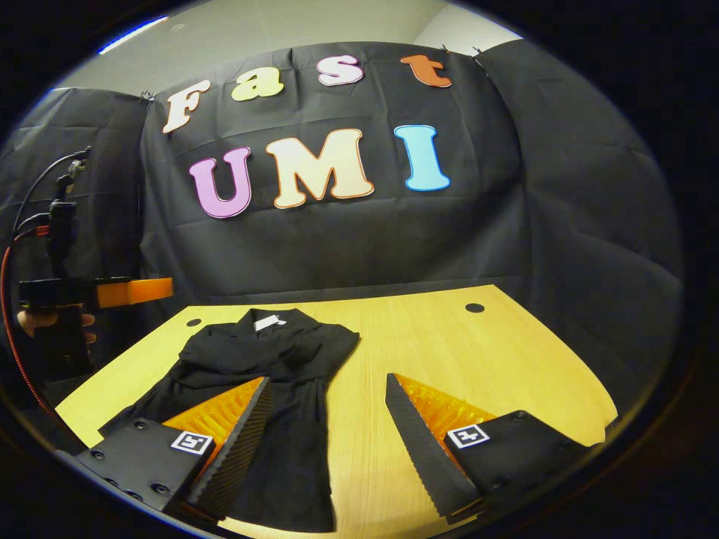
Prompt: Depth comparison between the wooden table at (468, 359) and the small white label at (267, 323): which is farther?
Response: the small white label

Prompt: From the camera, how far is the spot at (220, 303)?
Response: 0.956 m

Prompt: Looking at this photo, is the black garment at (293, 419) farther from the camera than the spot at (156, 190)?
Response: no

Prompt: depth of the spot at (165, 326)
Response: 0.601 m

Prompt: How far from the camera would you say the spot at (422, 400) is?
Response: 0.106 m

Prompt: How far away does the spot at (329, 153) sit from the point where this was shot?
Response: 0.817 m

